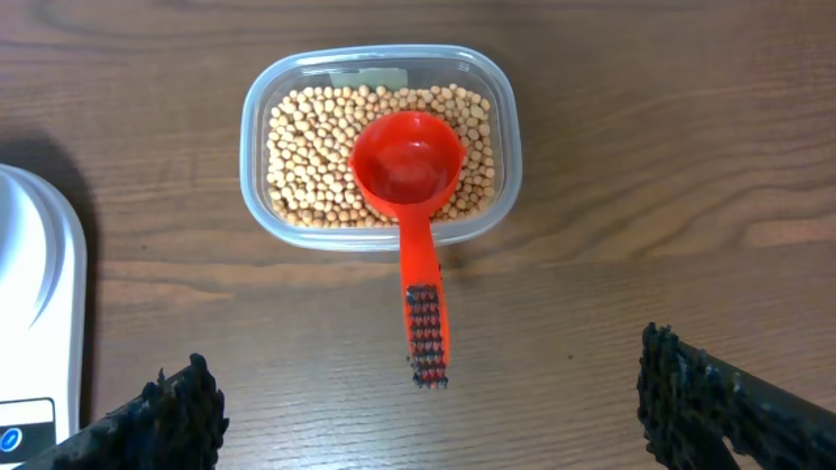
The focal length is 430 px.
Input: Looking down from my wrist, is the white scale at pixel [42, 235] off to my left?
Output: yes
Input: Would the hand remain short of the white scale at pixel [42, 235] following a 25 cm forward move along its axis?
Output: no
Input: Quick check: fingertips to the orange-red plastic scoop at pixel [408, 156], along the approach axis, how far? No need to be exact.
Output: About 20 cm.
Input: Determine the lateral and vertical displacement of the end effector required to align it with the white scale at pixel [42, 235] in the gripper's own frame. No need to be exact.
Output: Left by 24 cm, down by 4 cm.
